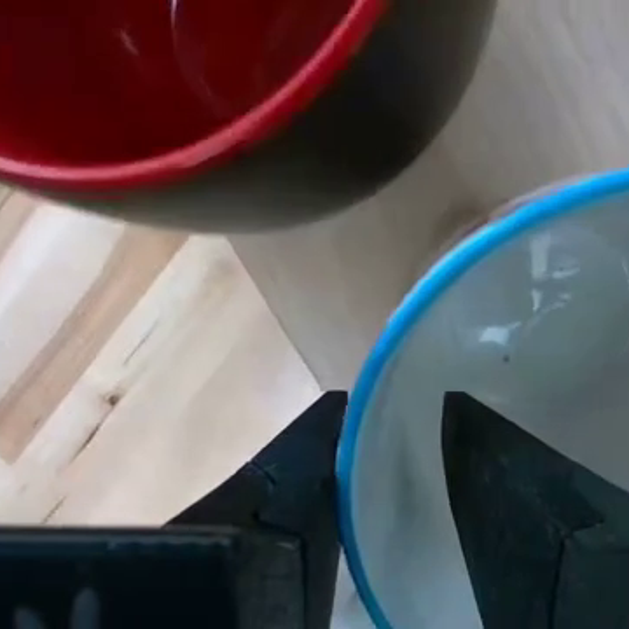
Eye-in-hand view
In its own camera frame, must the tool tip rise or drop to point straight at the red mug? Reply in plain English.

Up from the camera's view.

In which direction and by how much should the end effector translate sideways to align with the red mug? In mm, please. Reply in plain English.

Probably 56 mm left.

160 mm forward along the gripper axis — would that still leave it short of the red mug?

no

